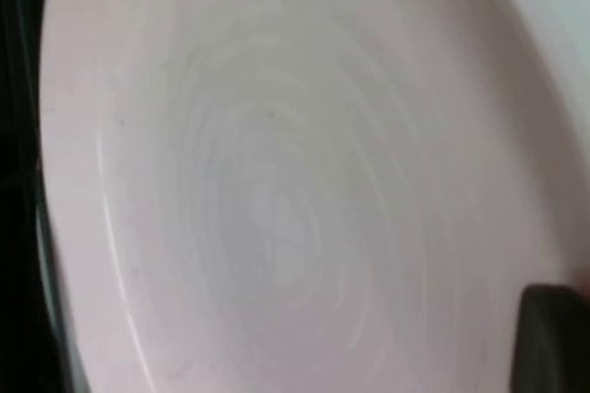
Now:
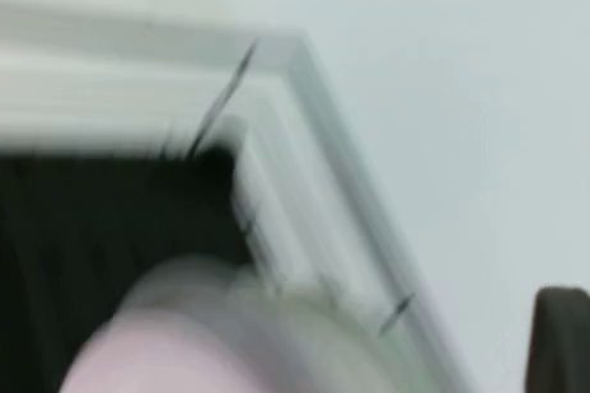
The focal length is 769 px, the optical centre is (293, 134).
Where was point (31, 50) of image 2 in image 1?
out of view
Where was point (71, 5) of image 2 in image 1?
out of view
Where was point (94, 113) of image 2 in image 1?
out of view
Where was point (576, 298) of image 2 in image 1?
on the gripper
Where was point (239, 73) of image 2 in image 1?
out of view
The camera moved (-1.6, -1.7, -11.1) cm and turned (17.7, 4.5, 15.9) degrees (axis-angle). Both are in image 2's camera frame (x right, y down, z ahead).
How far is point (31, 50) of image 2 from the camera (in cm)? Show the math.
Match in image 1: out of view, so can't triangulate
Depth ≈ 54.0 cm
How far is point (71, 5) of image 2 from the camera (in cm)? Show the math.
Match in image 1: out of view, so can't triangulate
Depth ≈ 58.0 cm
